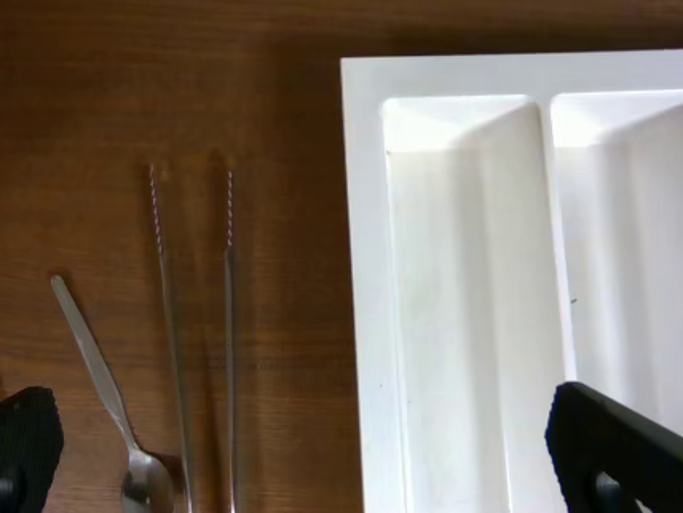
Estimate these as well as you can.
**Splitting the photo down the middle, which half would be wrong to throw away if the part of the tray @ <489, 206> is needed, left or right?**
Right.

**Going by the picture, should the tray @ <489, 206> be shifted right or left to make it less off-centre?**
Left.

